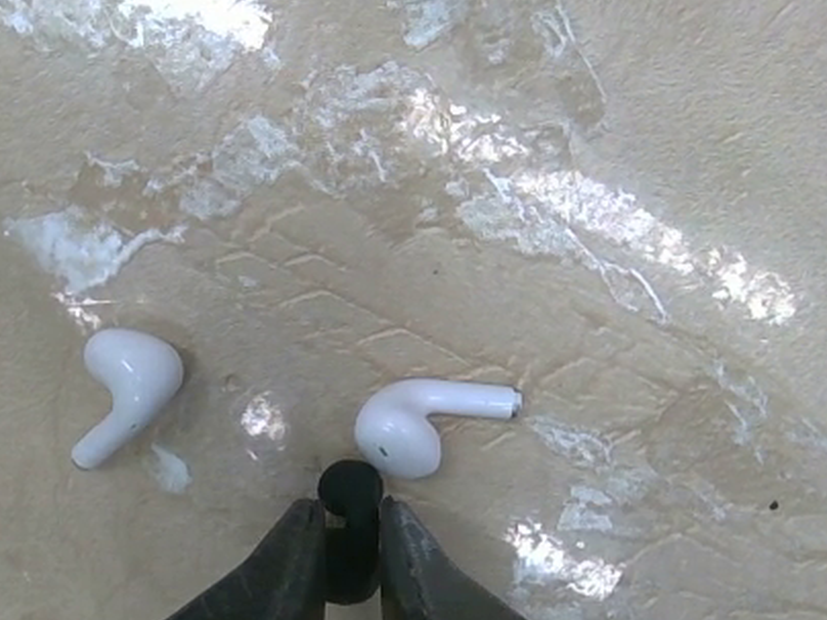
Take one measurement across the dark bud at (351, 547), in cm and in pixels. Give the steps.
Actual size ~ 2.8 cm
Edge pixels: (351, 459), (351, 602)
Size in the image = 602 - 459 = 143 px
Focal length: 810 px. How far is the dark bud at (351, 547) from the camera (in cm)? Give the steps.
Distance from the camera = focal length * actual size / size in the image = 810 * 2.8 / 143 = 15.9 cm
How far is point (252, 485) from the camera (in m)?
0.164
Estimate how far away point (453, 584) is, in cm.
10.1
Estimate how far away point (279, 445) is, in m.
0.162
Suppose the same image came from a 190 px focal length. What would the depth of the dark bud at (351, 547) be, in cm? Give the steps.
Distance from the camera = focal length * actual size / size in the image = 190 * 2.8 / 143 = 3.7 cm
